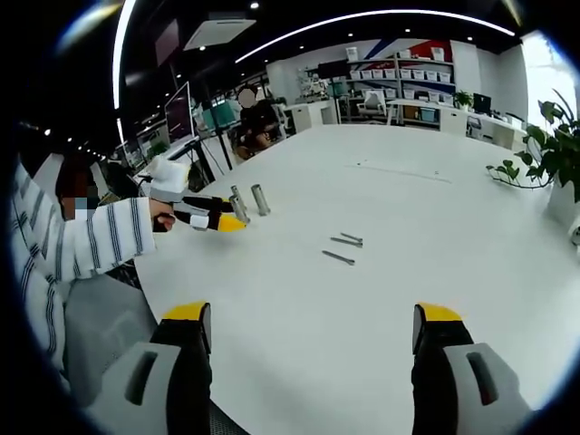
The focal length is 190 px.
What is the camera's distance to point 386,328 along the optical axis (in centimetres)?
17.3

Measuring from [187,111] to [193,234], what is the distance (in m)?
0.527

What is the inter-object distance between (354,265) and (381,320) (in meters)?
0.090

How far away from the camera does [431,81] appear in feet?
9.528

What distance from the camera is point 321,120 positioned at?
3.489 m

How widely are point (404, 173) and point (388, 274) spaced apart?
1.032 ft

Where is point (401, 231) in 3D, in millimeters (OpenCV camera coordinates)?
(160, 16, 282)

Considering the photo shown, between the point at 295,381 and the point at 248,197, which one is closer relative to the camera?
the point at 295,381

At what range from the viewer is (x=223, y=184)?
0.611m

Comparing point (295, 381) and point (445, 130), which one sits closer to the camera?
point (295, 381)

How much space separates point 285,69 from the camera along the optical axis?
4.629m

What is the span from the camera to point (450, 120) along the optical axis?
1722 mm

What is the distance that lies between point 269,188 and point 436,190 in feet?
1.362

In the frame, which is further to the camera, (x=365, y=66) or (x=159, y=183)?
(x=365, y=66)

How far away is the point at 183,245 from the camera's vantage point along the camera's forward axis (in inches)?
14.85

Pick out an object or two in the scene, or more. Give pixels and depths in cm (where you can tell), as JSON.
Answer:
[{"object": "striped sleeve", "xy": [81, 244]}, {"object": "cotter pins", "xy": [352, 243], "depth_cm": 28.7}]

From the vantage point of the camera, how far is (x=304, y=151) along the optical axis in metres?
0.692

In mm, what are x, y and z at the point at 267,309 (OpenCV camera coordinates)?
(-44, 113, 225)
